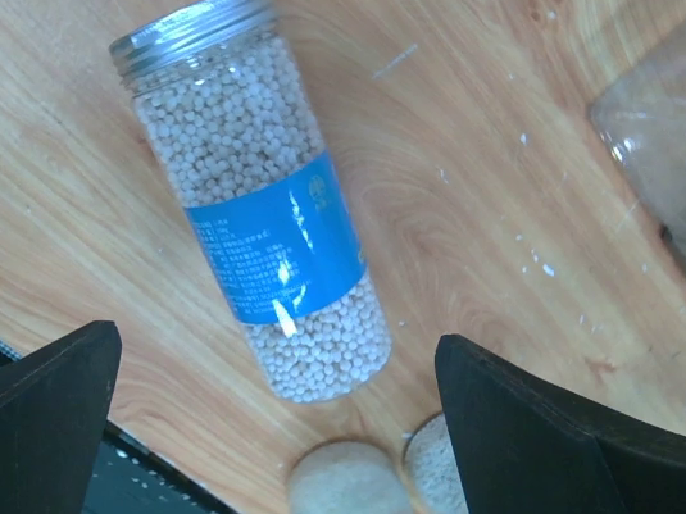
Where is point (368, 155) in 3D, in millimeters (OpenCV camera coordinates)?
(10, -44, 248)

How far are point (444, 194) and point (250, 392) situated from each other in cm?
13.5

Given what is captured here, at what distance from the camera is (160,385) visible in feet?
0.856

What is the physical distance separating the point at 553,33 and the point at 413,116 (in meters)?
0.068

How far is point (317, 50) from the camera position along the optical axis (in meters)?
0.227

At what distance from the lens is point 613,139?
271 mm

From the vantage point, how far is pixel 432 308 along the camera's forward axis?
0.283 meters

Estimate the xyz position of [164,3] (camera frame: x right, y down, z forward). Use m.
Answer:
(-0.068, -0.097, 0.207)

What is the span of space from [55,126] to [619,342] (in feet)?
0.996

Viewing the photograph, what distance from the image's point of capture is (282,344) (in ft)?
0.689

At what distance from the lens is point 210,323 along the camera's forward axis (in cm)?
25.6

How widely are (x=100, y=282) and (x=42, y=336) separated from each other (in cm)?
3.8

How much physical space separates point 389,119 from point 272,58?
3.07 inches

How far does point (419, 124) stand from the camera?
249 millimetres

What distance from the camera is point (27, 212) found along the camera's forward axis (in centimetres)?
21.8

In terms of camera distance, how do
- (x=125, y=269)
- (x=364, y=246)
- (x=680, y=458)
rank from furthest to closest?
(x=364, y=246) > (x=125, y=269) > (x=680, y=458)

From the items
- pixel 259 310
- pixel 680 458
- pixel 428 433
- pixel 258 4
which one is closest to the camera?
pixel 680 458

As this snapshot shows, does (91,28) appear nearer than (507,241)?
Yes

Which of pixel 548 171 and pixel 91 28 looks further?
pixel 548 171

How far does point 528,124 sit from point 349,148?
8.3cm

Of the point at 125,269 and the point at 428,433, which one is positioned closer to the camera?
the point at 125,269

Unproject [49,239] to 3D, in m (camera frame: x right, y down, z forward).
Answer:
(-0.126, -0.008, 0.225)

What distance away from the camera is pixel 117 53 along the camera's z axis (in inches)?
6.63
